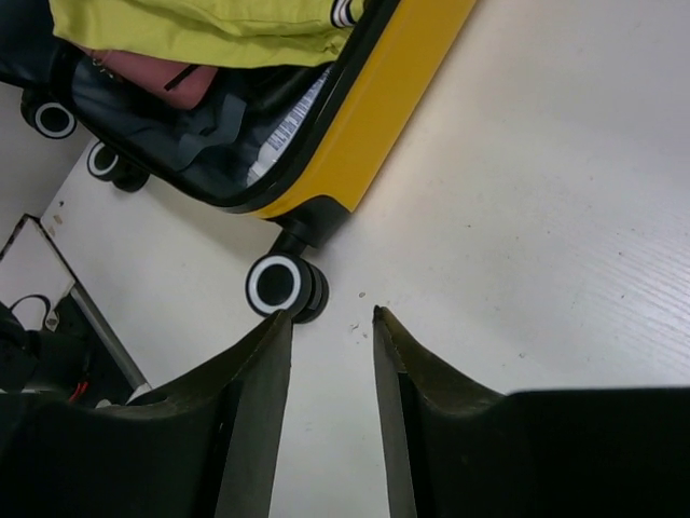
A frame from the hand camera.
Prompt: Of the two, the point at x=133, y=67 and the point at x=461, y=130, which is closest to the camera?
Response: The point at x=461, y=130

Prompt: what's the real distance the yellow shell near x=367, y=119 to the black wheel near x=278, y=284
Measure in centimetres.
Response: About 13.9 centimetres

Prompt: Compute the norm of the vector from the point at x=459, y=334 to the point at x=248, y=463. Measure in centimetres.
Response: About 24.2 centimetres

